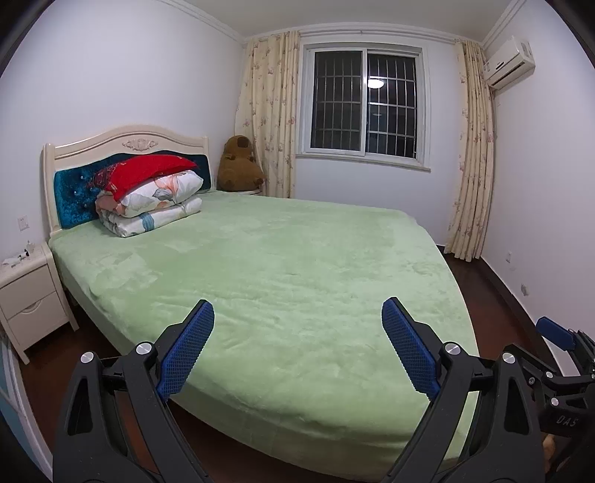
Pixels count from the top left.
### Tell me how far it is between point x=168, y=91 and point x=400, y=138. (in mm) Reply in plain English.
The distance separating point x=168, y=91 and point x=400, y=138 is roughly 2544 mm.

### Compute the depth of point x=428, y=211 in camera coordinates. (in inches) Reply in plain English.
Point x=428, y=211 has a depth from the camera of 86.4 in.

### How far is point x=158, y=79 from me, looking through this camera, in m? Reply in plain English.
Point x=158, y=79 is at a depth of 1.389 m.

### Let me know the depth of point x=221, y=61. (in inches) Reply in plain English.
The distance from the camera to point x=221, y=61 is 78.0 in.

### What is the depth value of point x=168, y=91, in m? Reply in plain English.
Point x=168, y=91 is at a depth of 1.542 m.

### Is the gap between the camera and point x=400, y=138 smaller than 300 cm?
Yep

